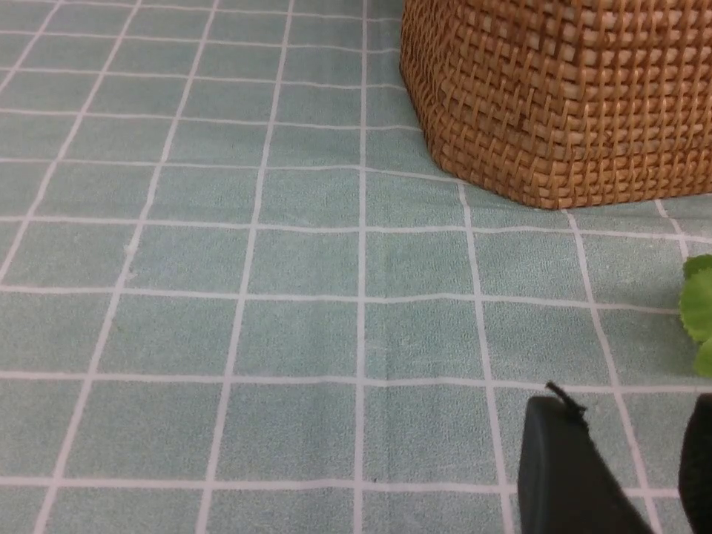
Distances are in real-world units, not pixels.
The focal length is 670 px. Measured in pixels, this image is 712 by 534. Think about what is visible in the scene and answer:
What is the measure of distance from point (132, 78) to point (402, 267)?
0.196m

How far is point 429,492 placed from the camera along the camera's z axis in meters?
0.212

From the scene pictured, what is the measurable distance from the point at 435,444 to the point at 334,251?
9.7 centimetres

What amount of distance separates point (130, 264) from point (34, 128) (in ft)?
0.367

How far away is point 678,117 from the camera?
0.285 m

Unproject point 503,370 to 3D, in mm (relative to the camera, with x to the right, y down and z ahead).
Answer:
(55, 38, 246)

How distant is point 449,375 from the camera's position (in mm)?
243

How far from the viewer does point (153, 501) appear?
206 millimetres

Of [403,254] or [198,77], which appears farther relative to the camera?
[198,77]

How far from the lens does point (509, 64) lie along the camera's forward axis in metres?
0.276

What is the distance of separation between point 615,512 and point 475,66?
0.239m

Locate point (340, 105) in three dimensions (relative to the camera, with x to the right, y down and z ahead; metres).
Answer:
(-0.009, -0.087, 0.363)

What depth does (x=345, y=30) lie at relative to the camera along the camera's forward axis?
16.62 inches

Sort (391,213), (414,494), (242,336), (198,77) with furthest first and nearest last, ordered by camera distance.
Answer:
1. (198,77)
2. (391,213)
3. (242,336)
4. (414,494)

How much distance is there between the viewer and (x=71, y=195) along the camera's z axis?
300mm

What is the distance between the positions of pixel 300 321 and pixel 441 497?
85 millimetres

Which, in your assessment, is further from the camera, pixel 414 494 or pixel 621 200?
pixel 621 200

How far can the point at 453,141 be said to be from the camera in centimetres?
31.3

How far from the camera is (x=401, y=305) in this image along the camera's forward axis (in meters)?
0.265

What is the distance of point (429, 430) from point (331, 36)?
27.6cm

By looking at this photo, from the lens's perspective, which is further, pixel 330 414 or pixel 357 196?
pixel 357 196

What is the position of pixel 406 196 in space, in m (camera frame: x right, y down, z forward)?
(0.023, -0.033, 0.312)

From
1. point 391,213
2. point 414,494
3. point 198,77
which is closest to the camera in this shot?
point 414,494
